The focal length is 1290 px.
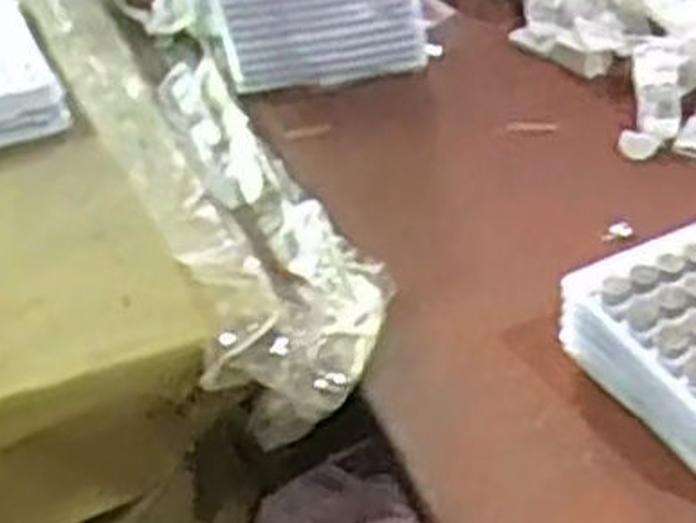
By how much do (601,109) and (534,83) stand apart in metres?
0.036

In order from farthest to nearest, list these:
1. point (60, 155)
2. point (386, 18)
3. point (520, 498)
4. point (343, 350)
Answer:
1. point (386, 18)
2. point (60, 155)
3. point (343, 350)
4. point (520, 498)

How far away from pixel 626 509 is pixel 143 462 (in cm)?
15.7

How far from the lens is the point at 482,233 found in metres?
0.526

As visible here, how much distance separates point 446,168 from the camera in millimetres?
563

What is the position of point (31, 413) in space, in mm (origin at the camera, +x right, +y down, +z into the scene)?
(-97, 47, 406)

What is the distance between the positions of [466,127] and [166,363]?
0.730 ft

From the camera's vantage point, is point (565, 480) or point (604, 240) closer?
point (565, 480)

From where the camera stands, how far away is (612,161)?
552 millimetres

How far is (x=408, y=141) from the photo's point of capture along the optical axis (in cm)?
57.8

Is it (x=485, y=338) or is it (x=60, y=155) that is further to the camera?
(x=60, y=155)

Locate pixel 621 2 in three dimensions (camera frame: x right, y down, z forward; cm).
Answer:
(13.4, -12.6, 63.7)

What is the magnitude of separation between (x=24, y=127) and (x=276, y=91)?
13.3 cm

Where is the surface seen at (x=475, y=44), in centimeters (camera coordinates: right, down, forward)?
(6.3, -10.6, 64.5)

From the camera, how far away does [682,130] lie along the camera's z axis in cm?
55.9

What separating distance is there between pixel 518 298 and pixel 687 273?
0.073 m

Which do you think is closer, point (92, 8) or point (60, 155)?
point (60, 155)

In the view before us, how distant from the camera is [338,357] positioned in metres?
0.459

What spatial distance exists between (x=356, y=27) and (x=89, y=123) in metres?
0.141

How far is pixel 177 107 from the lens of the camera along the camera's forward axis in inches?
23.63

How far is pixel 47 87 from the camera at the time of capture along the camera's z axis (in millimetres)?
534

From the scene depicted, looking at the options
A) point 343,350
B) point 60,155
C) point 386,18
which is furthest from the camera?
point 386,18

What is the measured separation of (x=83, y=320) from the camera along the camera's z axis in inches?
17.13
